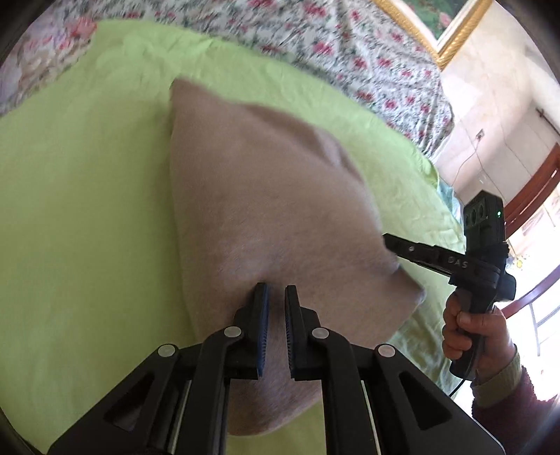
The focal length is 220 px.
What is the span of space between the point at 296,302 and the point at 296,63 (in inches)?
19.63

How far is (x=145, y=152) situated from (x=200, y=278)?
144mm

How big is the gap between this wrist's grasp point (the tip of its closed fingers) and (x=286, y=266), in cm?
1.7

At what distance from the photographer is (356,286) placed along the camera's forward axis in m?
0.169

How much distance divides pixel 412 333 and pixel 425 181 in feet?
2.155

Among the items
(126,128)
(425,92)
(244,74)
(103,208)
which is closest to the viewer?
(103,208)

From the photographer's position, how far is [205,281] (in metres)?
0.112

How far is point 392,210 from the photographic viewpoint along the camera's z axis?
362mm

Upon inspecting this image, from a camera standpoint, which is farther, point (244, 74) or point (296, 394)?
point (244, 74)

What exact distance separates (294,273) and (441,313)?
282 mm

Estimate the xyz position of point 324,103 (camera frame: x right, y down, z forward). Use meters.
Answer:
(0.112, -0.302, 0.428)

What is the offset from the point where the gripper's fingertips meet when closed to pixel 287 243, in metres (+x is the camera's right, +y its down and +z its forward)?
(0.008, -0.029, 0.014)

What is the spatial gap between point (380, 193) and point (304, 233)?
30.1cm

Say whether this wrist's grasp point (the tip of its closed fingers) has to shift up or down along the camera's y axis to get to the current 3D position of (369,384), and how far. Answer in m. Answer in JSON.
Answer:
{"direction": "down", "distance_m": 0.021}

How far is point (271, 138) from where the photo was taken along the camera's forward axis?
0.620 ft

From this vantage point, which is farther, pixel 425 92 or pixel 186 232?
pixel 425 92

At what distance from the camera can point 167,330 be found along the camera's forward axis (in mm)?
108

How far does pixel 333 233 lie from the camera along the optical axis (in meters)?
0.169

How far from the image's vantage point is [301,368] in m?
0.064

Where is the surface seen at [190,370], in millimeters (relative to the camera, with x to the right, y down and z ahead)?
(-31, 49, 62)

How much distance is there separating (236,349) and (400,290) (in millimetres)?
195

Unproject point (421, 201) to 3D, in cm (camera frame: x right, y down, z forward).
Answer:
(37.7, -8.5, 46.8)

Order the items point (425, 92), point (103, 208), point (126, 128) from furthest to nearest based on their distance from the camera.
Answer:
1. point (425, 92)
2. point (126, 128)
3. point (103, 208)

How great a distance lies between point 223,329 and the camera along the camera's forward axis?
0.076m

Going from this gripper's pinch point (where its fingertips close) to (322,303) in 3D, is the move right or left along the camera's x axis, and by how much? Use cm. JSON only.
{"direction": "right", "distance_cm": 3.3}

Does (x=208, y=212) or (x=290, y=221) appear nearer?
(x=208, y=212)

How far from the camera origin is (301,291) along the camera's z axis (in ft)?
0.460
